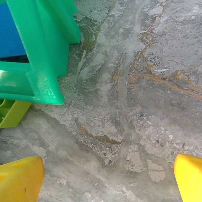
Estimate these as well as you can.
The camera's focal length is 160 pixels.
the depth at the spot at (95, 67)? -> 134 millimeters
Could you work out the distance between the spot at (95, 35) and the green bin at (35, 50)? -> 71 millimeters
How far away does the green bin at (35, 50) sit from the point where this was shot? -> 79 millimeters
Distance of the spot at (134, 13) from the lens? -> 133 millimeters
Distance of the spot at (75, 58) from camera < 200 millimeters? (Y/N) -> Y
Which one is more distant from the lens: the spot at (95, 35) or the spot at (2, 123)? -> the spot at (95, 35)
